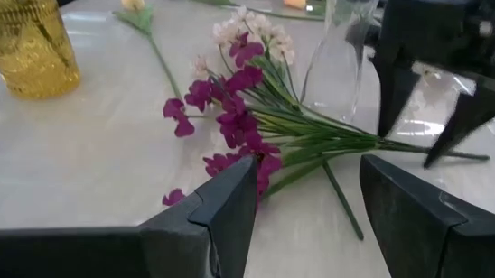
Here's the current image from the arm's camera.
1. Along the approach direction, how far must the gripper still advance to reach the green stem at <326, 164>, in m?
approximately 0.144 m
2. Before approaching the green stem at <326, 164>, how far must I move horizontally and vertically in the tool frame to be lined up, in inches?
1.2 in right / 3.0 in down
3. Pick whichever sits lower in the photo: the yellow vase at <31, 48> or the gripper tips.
the gripper tips
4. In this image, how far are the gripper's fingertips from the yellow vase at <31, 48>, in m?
approximately 0.310 m
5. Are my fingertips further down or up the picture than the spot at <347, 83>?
down
